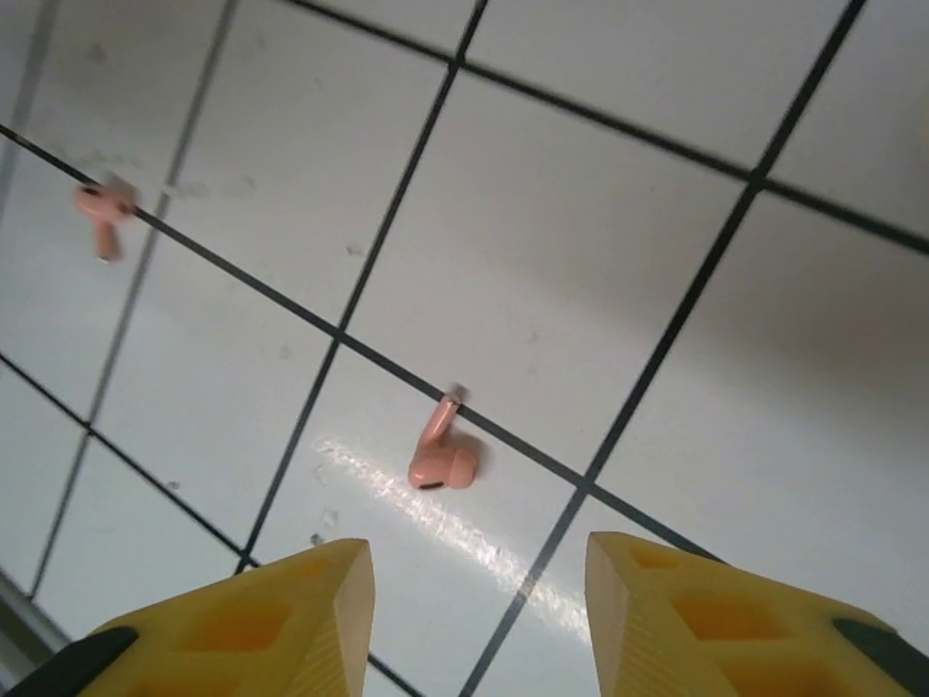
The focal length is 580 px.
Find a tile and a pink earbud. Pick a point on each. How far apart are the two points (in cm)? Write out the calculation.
Tile: pixel (549, 240), depth ≈ 17.7 cm
Pink earbud: pixel (437, 465), depth ≈ 18.2 cm
Difference across the image ≈ 7.9 cm
Depth difference = 18.2 − 17.7 = 0.5 cm
Total distance = √(difference across the image² + depth difference²) = √(7.9² + 0.5²) = 7.9 cm
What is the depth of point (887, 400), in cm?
14.7
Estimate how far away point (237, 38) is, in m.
0.217
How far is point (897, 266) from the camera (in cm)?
14.5
